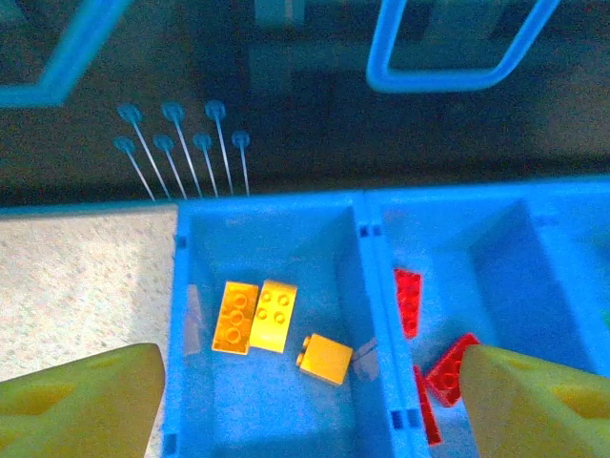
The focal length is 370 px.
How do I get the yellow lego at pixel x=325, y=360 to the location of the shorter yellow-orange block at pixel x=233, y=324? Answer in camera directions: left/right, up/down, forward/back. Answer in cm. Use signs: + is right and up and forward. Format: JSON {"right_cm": -8.4, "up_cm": 2.5, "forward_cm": 2.1}
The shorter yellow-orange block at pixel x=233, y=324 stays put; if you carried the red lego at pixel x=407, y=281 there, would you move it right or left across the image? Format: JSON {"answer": "left"}
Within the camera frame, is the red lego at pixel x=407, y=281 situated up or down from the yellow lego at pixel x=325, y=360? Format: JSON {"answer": "up"}
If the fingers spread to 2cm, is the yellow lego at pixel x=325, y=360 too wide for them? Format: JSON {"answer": true}
